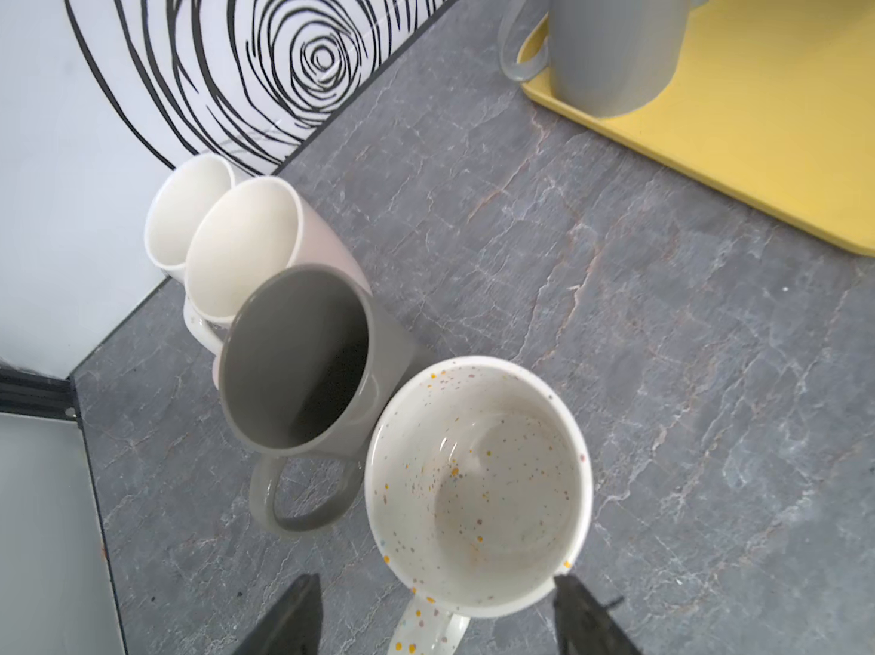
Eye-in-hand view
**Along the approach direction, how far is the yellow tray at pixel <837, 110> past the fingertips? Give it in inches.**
8 inches

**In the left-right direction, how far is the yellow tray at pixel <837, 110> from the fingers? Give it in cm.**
23 centimetres to the right

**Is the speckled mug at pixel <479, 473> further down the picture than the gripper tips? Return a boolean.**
false

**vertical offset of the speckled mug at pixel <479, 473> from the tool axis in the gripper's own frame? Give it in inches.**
3 inches down

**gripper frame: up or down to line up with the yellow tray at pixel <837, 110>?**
up

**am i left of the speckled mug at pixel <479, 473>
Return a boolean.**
true

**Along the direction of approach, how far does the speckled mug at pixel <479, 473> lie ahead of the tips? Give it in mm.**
126 millimetres

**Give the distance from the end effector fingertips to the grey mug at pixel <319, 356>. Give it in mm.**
163 millimetres

